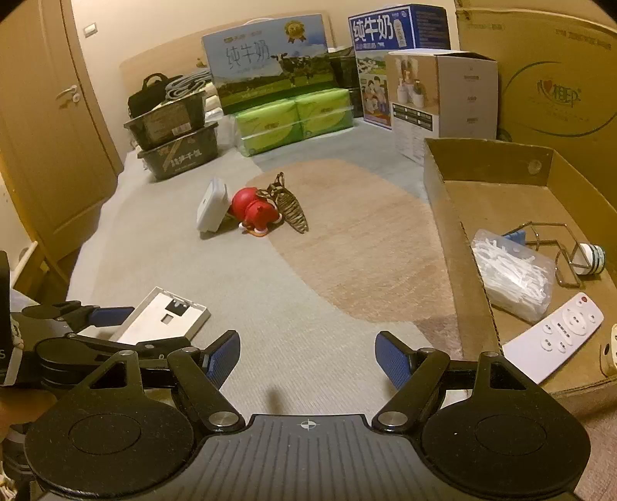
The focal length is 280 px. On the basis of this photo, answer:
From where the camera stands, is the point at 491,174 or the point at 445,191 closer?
the point at 445,191

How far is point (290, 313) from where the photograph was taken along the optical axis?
9.46 inches

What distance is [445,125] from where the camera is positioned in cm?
32.7

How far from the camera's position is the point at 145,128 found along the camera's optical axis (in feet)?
1.661

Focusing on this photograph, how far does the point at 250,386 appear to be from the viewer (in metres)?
0.195

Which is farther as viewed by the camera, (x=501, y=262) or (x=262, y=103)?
(x=262, y=103)

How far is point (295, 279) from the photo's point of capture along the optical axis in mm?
271

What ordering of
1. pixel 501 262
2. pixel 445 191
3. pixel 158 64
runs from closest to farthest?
pixel 501 262 → pixel 445 191 → pixel 158 64

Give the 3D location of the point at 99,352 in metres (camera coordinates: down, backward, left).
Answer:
(0.056, -0.148, 0.136)

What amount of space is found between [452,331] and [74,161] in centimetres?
199.3

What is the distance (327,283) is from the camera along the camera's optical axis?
25.9 cm

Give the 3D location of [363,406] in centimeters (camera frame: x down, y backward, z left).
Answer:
(9.1, -17.0, -3.7)

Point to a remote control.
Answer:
[555, 342]

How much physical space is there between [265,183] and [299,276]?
23.4 cm

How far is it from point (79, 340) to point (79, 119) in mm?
1795

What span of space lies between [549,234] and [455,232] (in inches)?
6.61

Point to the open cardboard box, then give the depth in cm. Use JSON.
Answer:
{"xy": [489, 169], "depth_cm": 32.2}

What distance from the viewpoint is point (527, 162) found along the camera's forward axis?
0.297 m

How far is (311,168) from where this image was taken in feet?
1.493
